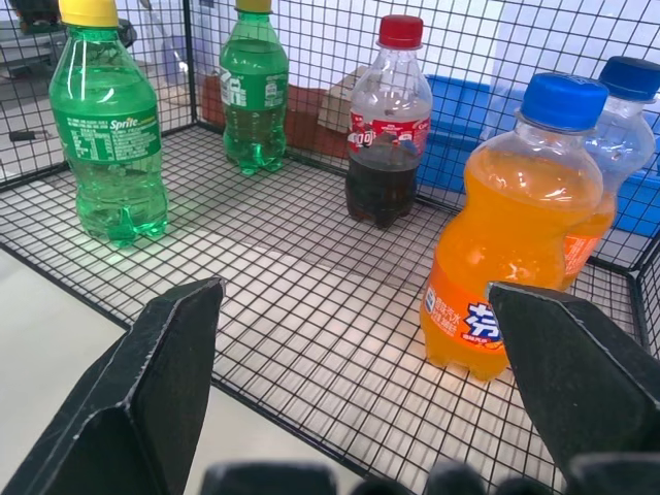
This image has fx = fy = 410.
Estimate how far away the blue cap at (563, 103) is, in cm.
17.0
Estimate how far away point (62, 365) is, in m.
0.226
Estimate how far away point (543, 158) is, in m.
0.177
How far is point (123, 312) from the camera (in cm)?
26.0
